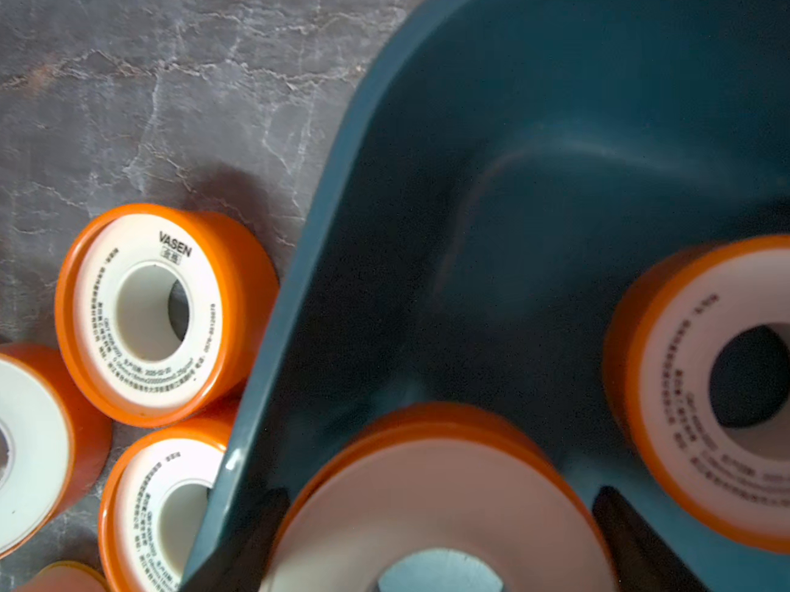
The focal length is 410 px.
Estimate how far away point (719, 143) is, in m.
0.109
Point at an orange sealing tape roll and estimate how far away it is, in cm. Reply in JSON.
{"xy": [147, 368], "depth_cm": 14.1}
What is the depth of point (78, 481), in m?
0.154
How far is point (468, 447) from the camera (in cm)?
7.6
